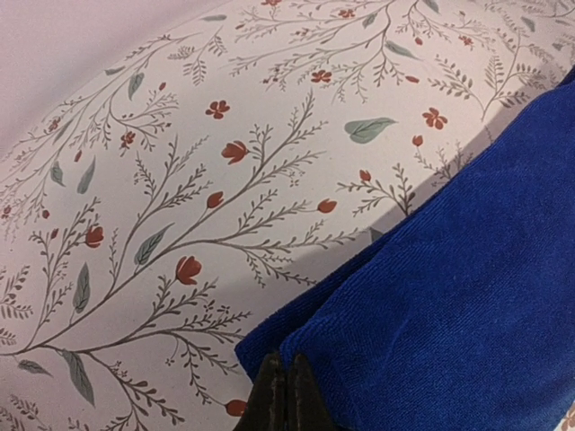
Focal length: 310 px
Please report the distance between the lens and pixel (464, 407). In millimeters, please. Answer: Approximately 103 mm.
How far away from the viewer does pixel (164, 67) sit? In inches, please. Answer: Somewhere near 8.9 in.
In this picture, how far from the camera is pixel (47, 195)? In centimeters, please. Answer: Roughly 19.1 cm from the viewpoint.
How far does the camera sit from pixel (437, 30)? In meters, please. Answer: Looks like 0.207 m.
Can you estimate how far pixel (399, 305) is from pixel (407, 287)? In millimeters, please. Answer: My estimate is 9 mm.
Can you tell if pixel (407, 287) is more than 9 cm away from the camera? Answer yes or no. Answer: yes
